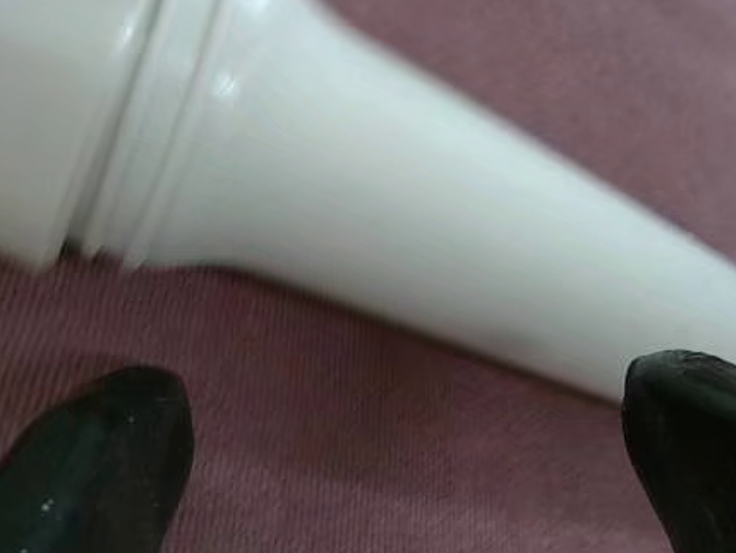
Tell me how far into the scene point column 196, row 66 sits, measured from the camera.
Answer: Approximately 8.2 cm
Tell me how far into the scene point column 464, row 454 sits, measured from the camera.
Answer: Approximately 14.1 cm
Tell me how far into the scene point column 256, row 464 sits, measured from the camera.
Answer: Approximately 11.5 cm
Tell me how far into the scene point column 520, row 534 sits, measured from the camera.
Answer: Approximately 14.1 cm
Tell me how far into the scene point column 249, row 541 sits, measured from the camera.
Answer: Approximately 10.9 cm
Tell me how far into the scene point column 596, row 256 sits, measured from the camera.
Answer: Approximately 12.5 cm
